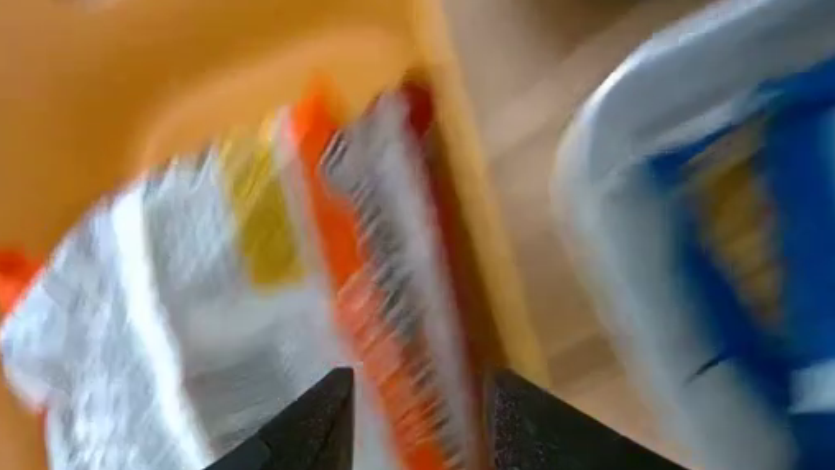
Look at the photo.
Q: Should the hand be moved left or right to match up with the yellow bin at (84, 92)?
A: left
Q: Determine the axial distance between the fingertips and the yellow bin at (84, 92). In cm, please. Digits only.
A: 10.0
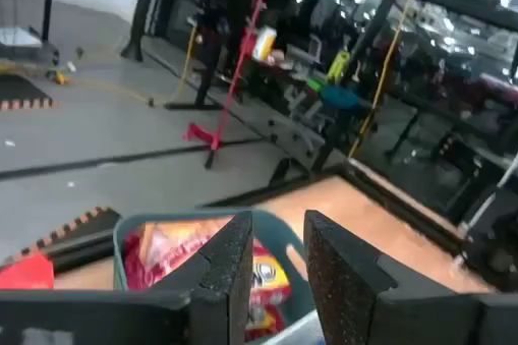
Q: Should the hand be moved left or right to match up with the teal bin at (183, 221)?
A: left
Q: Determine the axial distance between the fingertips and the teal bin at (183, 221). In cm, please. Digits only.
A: 19.9
